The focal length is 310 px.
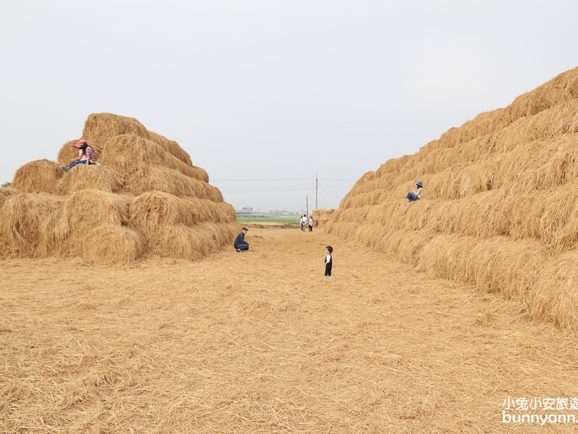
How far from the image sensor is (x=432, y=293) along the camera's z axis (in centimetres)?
631

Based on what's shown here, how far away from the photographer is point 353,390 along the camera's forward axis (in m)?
2.92

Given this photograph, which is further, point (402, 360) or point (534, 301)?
point (534, 301)

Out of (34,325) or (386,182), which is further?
(386,182)

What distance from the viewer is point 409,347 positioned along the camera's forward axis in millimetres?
3861

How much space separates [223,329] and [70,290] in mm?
4215

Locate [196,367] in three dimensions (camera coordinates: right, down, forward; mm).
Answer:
(-1010, 1645, 3432)

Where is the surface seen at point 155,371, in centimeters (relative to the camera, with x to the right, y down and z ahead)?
(-141, 164, 335)

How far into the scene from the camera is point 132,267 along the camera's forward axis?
951 cm

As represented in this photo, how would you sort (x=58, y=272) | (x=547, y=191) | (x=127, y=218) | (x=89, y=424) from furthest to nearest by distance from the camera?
(x=127, y=218), (x=58, y=272), (x=547, y=191), (x=89, y=424)

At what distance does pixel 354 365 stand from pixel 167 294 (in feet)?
14.8

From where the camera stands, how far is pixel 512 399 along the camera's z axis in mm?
2683

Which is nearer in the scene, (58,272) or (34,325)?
(34,325)

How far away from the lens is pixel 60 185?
11937 mm

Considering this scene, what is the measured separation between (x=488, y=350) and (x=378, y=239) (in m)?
9.58

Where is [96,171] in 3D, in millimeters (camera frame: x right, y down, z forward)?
(-7074, -1677, 11746)

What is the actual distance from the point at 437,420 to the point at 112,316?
189 inches

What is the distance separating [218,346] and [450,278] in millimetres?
5586

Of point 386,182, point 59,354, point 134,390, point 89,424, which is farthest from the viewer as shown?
point 386,182

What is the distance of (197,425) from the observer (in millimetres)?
2485

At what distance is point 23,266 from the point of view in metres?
9.34

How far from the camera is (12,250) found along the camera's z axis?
1014 centimetres

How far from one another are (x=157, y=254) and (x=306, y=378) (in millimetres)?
8899
